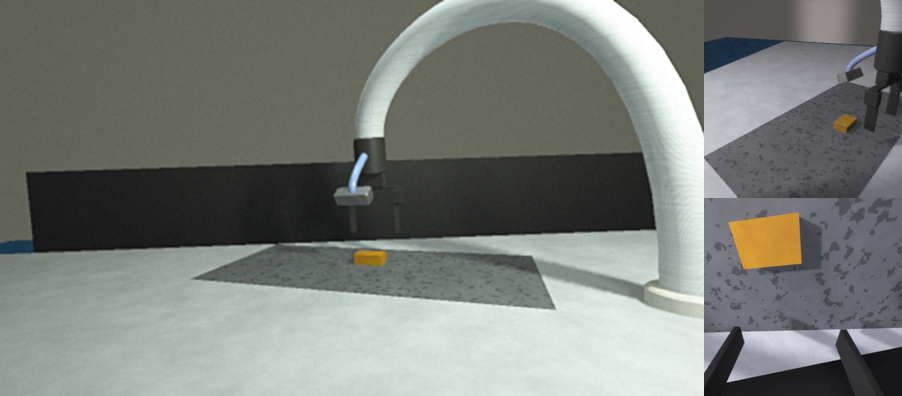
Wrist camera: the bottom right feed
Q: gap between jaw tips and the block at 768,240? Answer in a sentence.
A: The Euclidean distance from the gripper fingertips to the block at 768,240 is 8.6 centimeters.
